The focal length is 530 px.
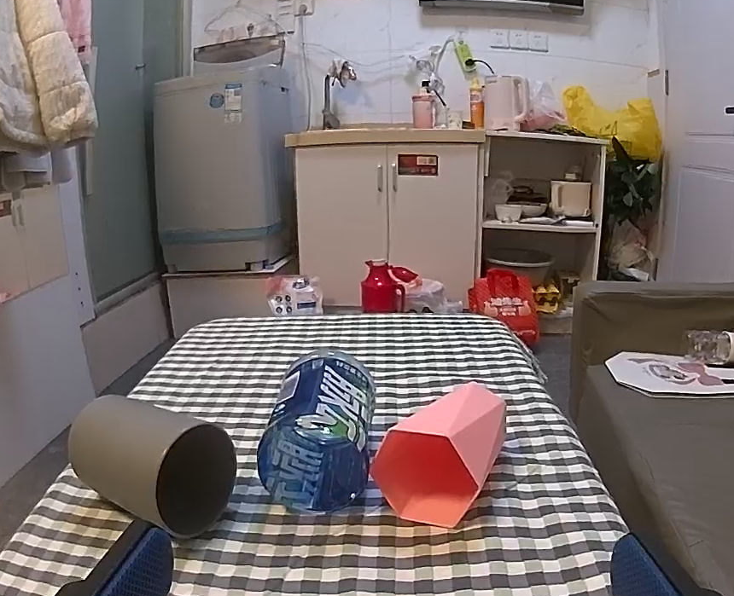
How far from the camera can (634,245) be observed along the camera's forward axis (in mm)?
2076

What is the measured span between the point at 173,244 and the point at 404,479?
197.6 centimetres

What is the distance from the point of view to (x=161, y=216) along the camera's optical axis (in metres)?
2.03

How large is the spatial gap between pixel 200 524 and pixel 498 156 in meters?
2.04

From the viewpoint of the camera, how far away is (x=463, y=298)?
6.626 ft

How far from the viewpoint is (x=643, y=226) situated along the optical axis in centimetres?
206.7

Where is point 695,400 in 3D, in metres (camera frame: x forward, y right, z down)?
(0.827, 0.608, 0.172)

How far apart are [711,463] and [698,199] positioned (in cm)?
136.8

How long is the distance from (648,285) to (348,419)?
3.207ft

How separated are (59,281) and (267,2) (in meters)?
1.63

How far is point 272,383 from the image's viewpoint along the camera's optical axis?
0.49m

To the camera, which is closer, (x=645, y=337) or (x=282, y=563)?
(x=282, y=563)

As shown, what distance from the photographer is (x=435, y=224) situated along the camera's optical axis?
198.2 cm

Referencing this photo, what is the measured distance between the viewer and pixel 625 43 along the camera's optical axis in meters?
2.01

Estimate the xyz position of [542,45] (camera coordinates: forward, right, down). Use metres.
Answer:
(2.095, 0.761, -1.168)

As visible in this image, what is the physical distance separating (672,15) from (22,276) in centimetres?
254.5

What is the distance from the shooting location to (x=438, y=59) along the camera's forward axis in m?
2.19

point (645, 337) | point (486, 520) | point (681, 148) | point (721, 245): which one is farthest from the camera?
point (681, 148)

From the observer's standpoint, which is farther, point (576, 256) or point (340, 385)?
point (576, 256)

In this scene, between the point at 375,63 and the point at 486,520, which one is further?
the point at 375,63

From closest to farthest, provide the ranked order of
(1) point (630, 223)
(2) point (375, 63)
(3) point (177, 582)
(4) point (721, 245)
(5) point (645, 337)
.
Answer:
1. (3) point (177, 582)
2. (5) point (645, 337)
3. (4) point (721, 245)
4. (1) point (630, 223)
5. (2) point (375, 63)

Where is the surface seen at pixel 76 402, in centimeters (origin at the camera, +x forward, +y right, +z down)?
(148.0, -93.6, 30.3)

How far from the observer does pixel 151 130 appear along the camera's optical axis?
2.01 metres
